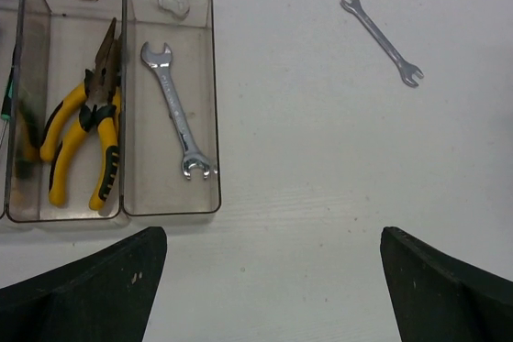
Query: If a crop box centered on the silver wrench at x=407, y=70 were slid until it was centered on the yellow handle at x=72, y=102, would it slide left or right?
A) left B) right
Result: A
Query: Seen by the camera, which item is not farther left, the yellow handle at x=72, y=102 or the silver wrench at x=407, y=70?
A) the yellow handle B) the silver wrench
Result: B
